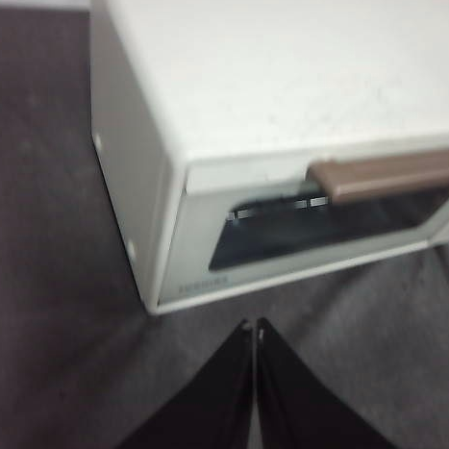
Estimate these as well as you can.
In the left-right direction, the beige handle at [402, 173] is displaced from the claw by 9 cm right.
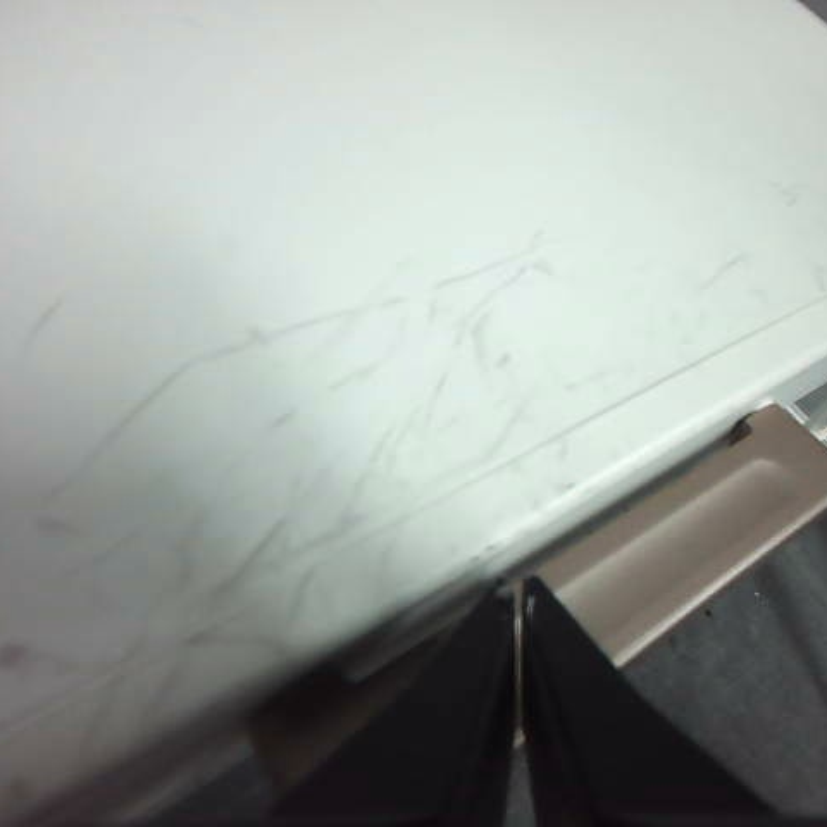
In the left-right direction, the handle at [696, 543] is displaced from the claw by 4 cm right.
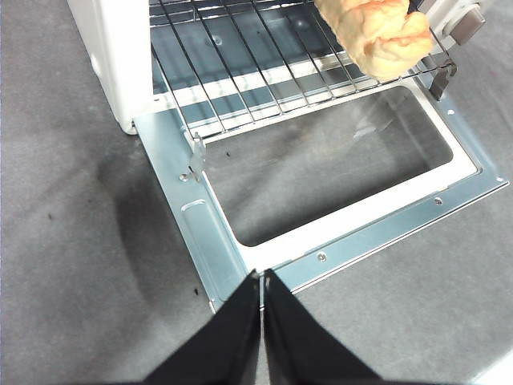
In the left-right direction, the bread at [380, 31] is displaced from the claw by 9 cm right.
